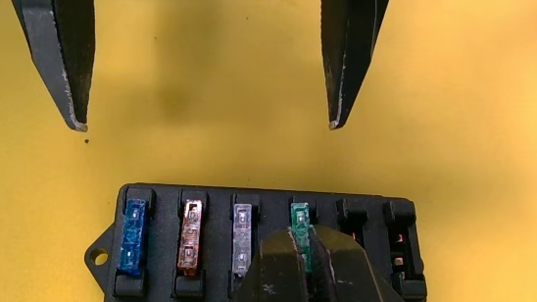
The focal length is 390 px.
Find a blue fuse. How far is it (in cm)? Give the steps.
Location: (133, 236)
Opposite edges: (129, 273), (139, 199)
Size in pixels = √((139 − 129)² + (273 − 199)²) = 75 px
Physical size ≈ 2.2 cm
Distance from the camera = focal length × physical size ÷ size in pixels = 390 × 2.2 ÷ 75 = 11.4 cm
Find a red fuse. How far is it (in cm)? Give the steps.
Location: (192, 219)
Opposite edges: (186, 275), (192, 200)
Size in pixels = √((192 − 186)² + (275 − 200)²) = 75 px
Physical size ≈ 2.2 cm
Distance from the camera = focal length × physical size ÷ size in pixels = 390 × 2.2 ÷ 75 = 11.4 cm
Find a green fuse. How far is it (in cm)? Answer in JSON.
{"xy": [299, 219], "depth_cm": 11.4}
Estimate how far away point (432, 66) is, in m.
0.178
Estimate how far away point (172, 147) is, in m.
0.144
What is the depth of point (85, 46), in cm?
11.4
